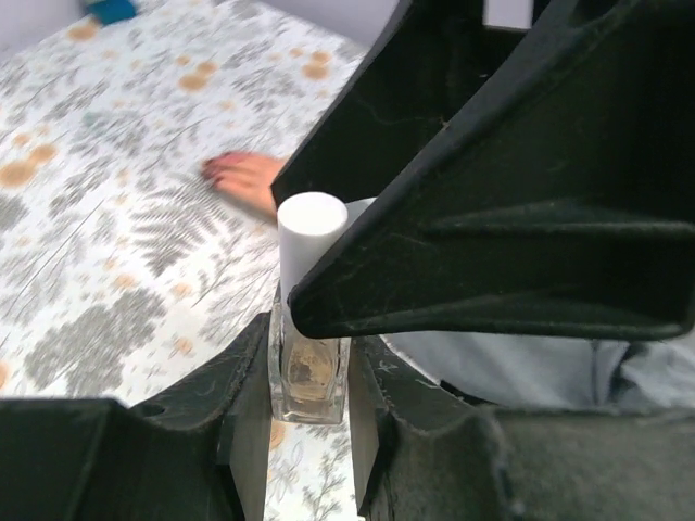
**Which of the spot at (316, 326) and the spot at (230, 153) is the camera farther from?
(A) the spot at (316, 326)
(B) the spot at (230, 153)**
B

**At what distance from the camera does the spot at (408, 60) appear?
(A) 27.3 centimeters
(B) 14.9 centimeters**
B

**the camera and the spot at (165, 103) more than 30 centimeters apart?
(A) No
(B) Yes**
B

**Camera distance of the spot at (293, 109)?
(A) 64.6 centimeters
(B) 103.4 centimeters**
A

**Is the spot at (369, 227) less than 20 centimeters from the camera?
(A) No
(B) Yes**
B

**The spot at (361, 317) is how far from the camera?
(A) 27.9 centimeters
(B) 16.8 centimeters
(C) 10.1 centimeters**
C

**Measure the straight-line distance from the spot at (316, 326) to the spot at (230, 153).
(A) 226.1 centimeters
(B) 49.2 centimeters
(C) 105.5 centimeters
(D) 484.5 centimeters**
B

